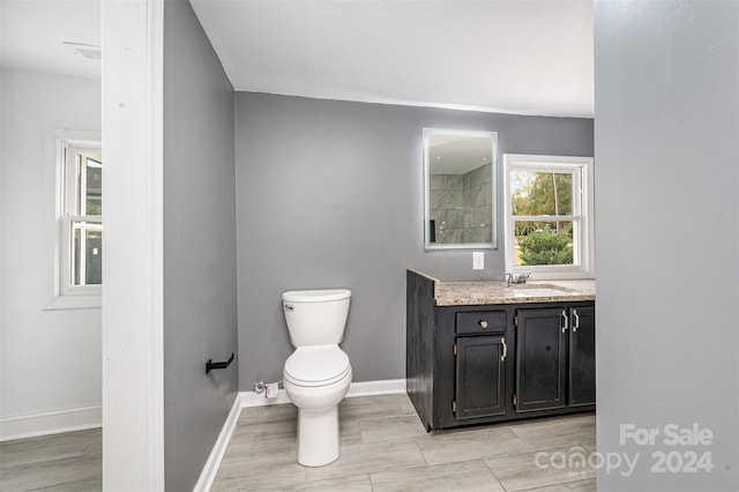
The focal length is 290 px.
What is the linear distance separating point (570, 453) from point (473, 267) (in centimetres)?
130

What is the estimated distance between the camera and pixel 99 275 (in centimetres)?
203

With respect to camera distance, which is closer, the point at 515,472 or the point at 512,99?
the point at 515,472

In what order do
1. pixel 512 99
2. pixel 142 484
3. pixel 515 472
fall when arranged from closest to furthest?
pixel 142 484, pixel 515 472, pixel 512 99

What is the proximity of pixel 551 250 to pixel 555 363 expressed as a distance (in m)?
1.14

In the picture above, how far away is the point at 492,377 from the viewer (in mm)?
1820

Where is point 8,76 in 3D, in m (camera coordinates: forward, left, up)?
(1.75, 2.15, 1.01)

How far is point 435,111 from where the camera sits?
7.88 feet

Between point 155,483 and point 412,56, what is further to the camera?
point 412,56

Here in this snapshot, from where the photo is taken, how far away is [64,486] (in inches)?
56.9

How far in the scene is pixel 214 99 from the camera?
1670mm

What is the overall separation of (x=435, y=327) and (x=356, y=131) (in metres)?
1.56

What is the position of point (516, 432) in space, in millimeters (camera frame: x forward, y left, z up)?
(1835, -922, -1167)

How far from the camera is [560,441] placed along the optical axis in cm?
175

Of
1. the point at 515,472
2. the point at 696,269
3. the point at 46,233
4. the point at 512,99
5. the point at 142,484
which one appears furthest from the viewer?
the point at 512,99

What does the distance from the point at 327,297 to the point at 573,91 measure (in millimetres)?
2351

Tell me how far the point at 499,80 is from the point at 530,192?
105 cm

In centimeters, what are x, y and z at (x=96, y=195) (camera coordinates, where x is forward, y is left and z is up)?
(202, 188, 35)

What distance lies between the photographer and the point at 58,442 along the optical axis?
174 cm

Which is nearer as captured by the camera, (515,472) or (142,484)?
(142,484)

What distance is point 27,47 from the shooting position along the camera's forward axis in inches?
63.2

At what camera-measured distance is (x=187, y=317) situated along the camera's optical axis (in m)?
1.27

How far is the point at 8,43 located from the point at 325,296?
2204 mm
